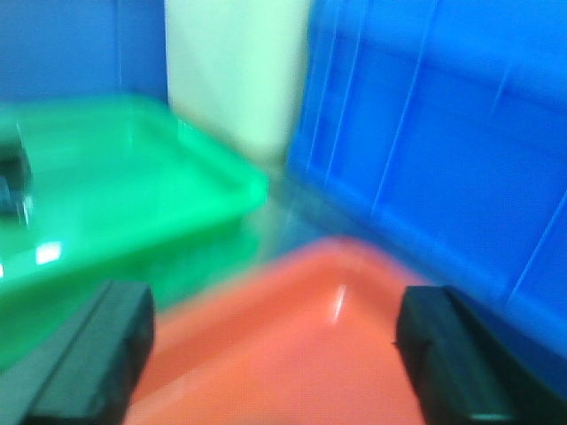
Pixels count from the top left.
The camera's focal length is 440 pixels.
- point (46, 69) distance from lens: 54.9 cm
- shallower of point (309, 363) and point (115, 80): point (309, 363)
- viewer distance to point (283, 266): 30.6 cm
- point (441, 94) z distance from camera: 35.8 cm
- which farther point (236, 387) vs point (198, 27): point (198, 27)
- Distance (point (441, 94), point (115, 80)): 45.1 cm
